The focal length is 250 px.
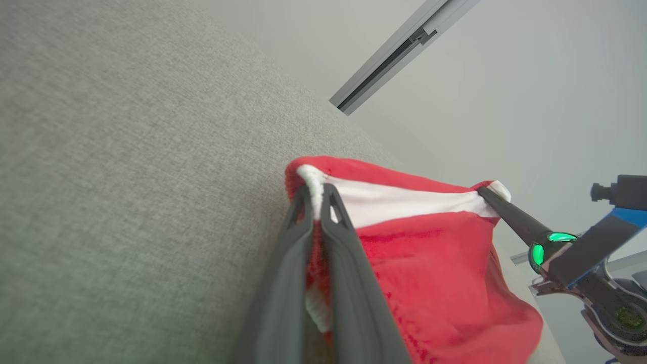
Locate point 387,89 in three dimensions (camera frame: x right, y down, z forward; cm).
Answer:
(15.1, -20.4, 58.4)

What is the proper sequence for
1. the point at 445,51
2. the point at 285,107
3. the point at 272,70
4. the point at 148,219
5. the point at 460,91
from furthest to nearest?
the point at 460,91 → the point at 445,51 → the point at 272,70 → the point at 285,107 → the point at 148,219

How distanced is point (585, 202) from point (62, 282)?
3.935ft

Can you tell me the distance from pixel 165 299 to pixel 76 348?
2.5 cm

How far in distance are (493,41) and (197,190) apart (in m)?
0.63

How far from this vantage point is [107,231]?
0.272ft

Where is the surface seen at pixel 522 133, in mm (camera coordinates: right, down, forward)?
(525, -110, 635)

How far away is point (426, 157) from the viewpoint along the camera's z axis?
716 millimetres

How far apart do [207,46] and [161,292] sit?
16.6 centimetres

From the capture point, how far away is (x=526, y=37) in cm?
48.3

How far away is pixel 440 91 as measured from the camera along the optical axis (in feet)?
1.90

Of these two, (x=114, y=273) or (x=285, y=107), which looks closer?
(x=114, y=273)

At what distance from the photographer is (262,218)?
5.02 inches

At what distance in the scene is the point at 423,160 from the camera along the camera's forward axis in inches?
28.52

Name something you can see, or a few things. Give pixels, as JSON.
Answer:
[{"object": "garment", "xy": [430, 268]}]

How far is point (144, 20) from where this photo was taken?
0.15 meters

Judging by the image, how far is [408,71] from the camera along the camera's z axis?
554 millimetres

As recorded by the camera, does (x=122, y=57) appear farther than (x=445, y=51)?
No
